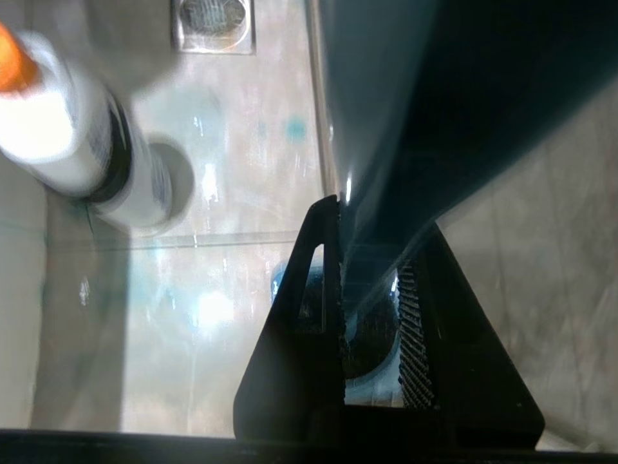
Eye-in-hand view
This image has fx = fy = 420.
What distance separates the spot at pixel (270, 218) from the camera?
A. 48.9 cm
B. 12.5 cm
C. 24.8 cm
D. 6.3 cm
A

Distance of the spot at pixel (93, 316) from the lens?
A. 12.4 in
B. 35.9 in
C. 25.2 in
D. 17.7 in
D

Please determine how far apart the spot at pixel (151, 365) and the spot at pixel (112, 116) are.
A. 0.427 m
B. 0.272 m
B

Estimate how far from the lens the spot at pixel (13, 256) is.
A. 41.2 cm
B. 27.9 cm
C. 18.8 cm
A

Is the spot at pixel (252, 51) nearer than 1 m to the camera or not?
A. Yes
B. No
A

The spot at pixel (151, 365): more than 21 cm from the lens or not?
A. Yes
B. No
A

